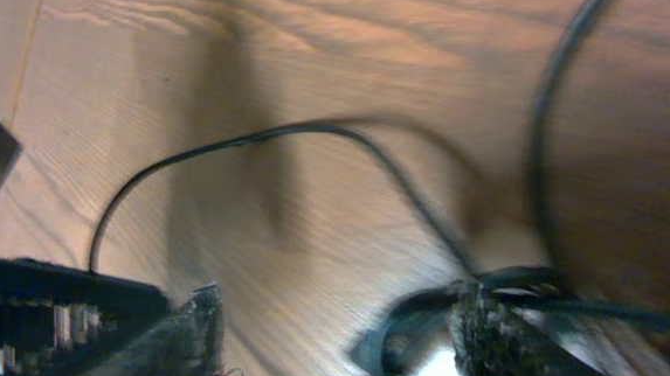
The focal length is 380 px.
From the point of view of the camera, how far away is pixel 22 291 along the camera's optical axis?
5.20 inches

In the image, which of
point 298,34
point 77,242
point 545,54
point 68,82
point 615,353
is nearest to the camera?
point 615,353

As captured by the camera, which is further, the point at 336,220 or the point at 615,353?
the point at 336,220

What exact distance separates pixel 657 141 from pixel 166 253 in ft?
0.901

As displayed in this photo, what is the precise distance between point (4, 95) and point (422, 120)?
2.264 ft

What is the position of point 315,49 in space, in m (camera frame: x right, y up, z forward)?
(-0.011, 0.075, 0.205)

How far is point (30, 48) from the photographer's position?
1.816 feet

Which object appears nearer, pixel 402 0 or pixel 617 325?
pixel 617 325

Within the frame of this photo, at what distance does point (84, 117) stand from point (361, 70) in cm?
34.8

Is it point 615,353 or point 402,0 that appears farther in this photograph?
point 402,0

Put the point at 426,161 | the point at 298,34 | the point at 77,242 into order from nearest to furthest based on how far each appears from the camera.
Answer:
1. the point at 426,161
2. the point at 298,34
3. the point at 77,242

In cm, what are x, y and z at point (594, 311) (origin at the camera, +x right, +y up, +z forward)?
(8.1, -3.9, 11.9)

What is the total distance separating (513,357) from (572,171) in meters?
0.084

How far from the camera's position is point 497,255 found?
13.8 centimetres

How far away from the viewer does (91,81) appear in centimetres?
39.4

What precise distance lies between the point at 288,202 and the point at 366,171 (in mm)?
51

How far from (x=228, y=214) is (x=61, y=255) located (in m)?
0.278

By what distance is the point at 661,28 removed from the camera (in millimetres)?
117

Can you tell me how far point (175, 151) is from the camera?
0.278 meters

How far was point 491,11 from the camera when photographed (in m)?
0.149

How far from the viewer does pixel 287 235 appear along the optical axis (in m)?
0.201

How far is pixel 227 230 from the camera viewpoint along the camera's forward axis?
0.232 m

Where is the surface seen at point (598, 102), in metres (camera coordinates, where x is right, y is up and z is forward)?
(0.087, 0.028, 0.125)
